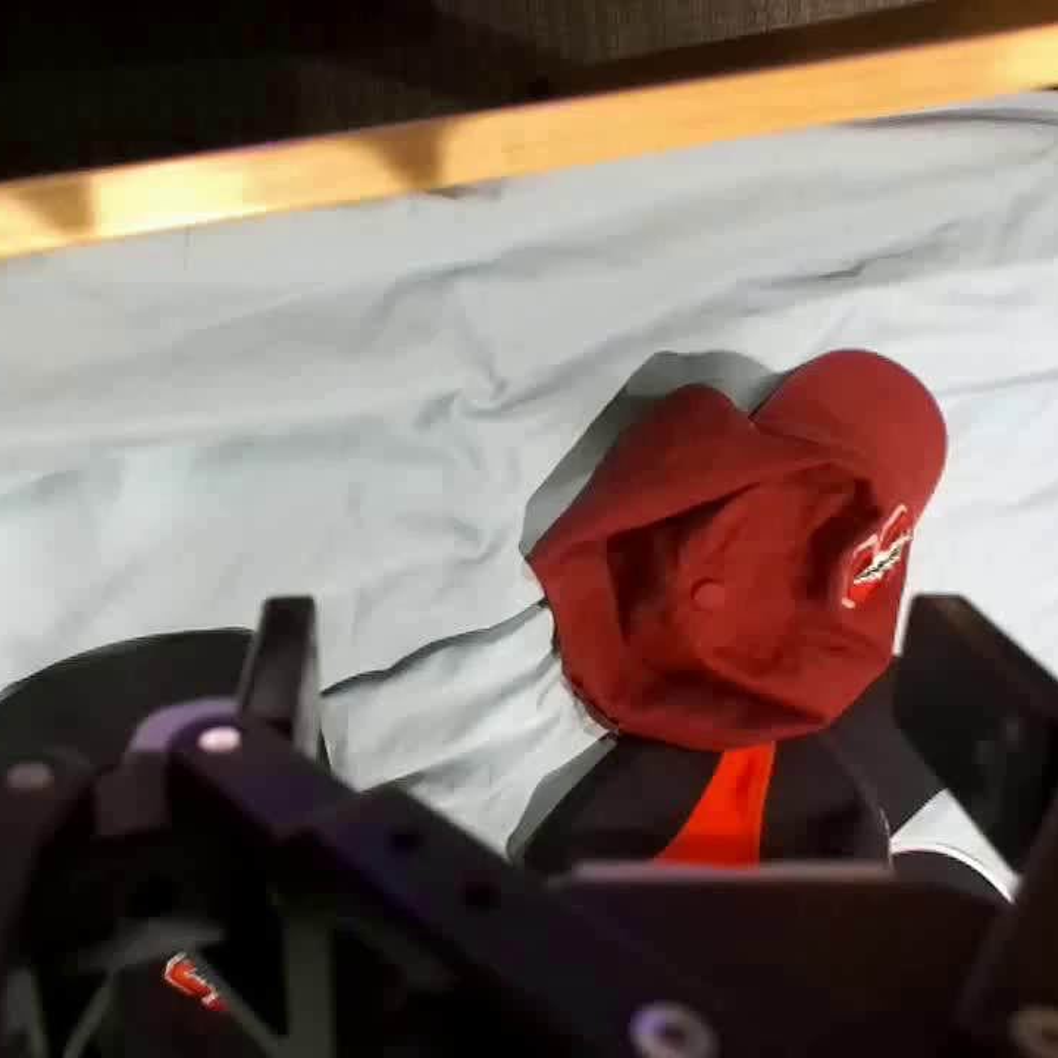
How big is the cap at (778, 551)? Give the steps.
Actual span ~ 17.4 cm
Opposite edges: (551, 605), (914, 520)
Apparent span = sqrt((914 - 551)**2 + (605 - 520)**2) = 373 px
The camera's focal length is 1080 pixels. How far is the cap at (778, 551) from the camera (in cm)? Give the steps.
Distance = focal length * actual span / apparent span = 1080 * 17.4 / 373 = 50.4 cm
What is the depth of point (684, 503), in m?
0.479
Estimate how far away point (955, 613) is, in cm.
14.9
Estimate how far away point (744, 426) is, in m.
0.489
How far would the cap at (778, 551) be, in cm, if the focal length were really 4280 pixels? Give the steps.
Distance = focal length * actual span / apparent span = 4280 * 17.4 / 373 = 199.7 cm
